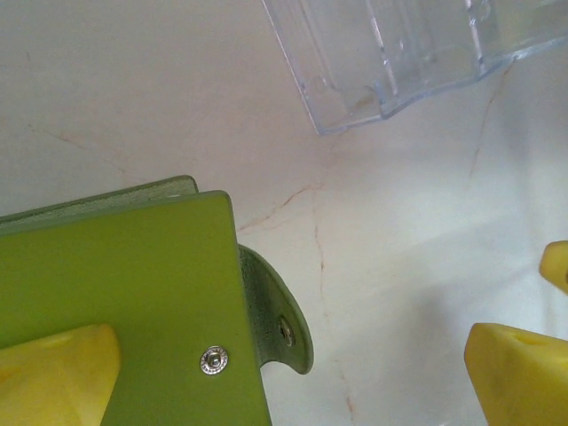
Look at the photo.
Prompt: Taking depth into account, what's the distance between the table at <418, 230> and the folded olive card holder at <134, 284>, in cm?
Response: Approximately 15 centimetres

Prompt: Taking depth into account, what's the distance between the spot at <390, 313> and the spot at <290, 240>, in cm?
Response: Approximately 8 centimetres

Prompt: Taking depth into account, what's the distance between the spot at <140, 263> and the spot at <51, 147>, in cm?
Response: Approximately 4 centimetres

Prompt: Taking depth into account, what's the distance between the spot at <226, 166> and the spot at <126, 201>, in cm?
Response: Approximately 4 centimetres

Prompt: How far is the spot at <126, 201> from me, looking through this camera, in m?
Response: Approximately 0.11 metres

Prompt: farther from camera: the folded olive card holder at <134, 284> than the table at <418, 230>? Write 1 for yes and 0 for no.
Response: 0

